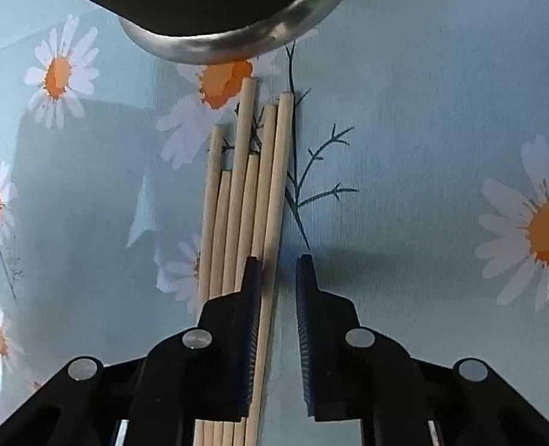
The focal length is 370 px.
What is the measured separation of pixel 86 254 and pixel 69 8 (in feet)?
0.428

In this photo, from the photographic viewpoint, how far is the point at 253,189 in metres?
0.133

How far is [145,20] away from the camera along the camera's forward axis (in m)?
0.110

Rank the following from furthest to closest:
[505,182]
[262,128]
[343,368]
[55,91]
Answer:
[55,91] → [262,128] → [505,182] → [343,368]

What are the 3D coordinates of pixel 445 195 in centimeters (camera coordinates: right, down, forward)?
(5.7, -0.8, 11.4)

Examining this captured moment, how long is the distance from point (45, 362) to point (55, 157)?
0.428ft

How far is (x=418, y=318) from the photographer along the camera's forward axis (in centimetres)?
12.2

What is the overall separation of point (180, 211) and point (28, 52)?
0.142 meters

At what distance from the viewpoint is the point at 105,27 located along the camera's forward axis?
0.476ft

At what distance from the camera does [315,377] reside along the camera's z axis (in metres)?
0.075

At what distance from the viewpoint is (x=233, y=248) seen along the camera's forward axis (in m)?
0.138

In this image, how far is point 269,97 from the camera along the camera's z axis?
127 millimetres

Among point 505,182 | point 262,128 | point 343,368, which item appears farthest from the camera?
point 262,128

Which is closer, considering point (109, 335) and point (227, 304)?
point (227, 304)

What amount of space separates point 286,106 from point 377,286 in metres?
0.070

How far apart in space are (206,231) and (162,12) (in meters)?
0.081

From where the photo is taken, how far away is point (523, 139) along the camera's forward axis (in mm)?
103

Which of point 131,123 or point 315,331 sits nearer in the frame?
point 315,331

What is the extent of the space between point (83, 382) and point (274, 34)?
12.1 centimetres

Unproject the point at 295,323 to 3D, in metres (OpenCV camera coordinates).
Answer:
(0.008, 0.038, 0.136)

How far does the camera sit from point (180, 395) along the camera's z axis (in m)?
0.065

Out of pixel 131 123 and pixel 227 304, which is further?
pixel 131 123

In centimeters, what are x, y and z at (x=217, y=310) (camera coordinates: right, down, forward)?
(-1.5, 2.3, 9.4)
